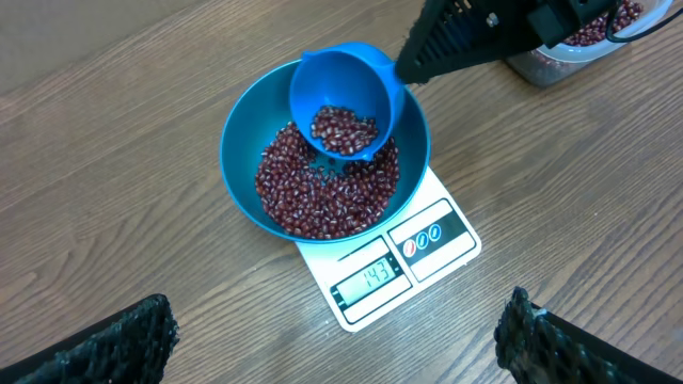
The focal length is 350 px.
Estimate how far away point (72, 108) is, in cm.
42.8
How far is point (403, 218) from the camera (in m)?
0.33
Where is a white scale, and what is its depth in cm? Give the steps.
Position in the image: (374, 270)
Edge pixels: (321, 290), (460, 210)
Apparent size = sqrt((460 - 321)^2 + (290 - 210)^2) = 160 px
Real size ≈ 15.1 cm
Distance from the camera = focal length * real size / apparent size = 350 * 15.1 / 160 = 33.0 cm
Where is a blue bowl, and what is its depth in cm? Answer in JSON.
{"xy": [259, 115], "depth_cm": 31.3}
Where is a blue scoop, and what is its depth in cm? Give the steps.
Position in the image: (345, 78)
Edge pixels: (319, 150), (371, 46)
Apparent size = sqrt((371 - 319)^2 + (150 - 46)^2) = 116 px
Real size ≈ 8.8 cm
Distance from the camera = focal length * real size / apparent size = 350 * 8.8 / 116 = 26.6 cm
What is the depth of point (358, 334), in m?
0.32
